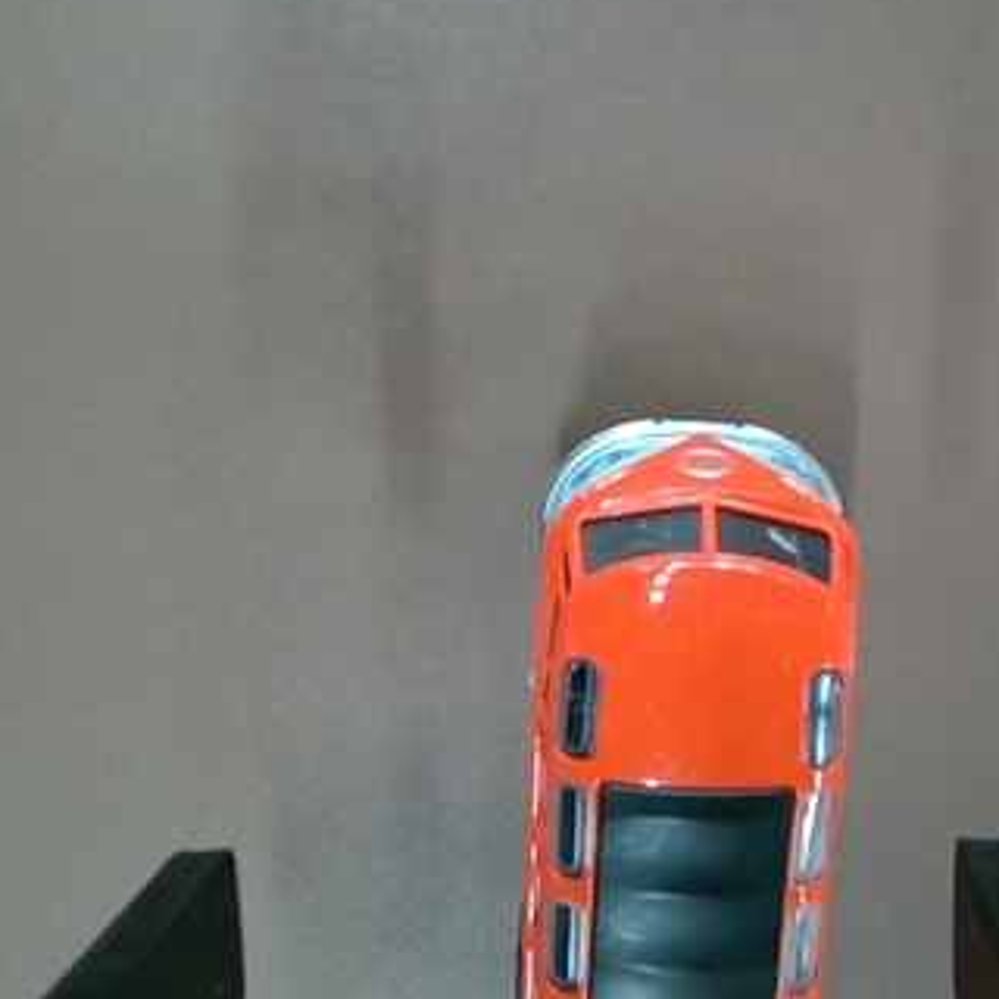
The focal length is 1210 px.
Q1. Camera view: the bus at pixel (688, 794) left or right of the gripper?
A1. The answer is right.

